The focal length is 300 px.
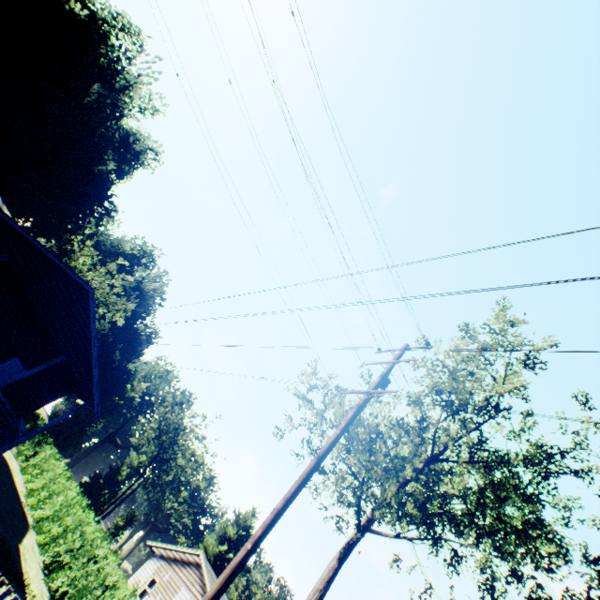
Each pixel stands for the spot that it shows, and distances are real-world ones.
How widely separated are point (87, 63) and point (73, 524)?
52811mm

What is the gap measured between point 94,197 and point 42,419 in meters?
34.8

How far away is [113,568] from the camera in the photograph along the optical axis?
12.8 m

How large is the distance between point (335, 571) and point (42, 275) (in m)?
18.5

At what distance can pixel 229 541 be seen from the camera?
6066 centimetres

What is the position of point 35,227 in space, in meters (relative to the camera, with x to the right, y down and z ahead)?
(-44.22, -12.13, 50.09)

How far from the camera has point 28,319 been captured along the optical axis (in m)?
17.0

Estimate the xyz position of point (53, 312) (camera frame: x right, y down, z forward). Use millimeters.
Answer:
(-11465, 590, 13977)

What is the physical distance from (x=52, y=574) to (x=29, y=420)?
32592mm

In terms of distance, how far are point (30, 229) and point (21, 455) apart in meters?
39.0

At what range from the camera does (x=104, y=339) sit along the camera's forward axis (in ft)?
173

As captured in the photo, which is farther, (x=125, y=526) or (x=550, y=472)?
(x=125, y=526)

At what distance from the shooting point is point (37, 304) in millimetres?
13609

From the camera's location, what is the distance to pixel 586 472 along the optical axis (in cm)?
1298

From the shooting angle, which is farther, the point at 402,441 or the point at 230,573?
the point at 402,441

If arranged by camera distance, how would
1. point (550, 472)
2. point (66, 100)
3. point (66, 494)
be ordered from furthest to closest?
1. point (66, 100)
2. point (66, 494)
3. point (550, 472)

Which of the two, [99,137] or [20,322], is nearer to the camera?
[20,322]

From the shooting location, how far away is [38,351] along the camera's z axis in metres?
17.2

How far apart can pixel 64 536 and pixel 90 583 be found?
461cm

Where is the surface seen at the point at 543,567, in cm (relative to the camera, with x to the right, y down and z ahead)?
(1013, 1115, 1249)

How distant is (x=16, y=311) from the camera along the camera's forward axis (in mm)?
16719

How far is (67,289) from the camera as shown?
47.3ft

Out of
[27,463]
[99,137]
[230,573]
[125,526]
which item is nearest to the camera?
[230,573]
